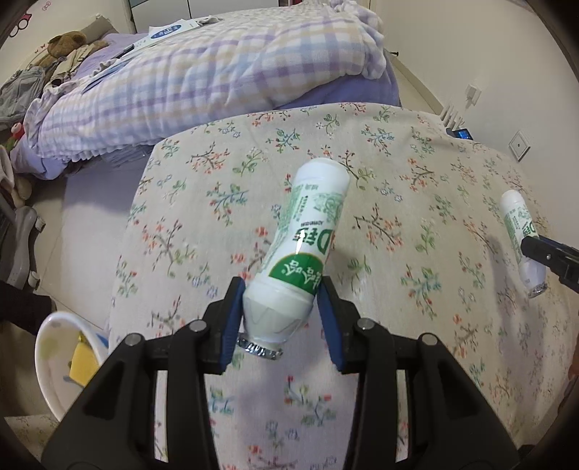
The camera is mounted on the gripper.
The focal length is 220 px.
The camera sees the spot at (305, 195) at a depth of 113 millimeters.
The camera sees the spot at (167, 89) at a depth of 324 millimeters.
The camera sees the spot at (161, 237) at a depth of 212 millimeters.
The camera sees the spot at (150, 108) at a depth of 346 millimeters.
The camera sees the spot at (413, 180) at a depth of 234 millimeters.
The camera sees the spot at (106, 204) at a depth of 645 millimeters.
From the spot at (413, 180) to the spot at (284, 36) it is 295 millimeters.
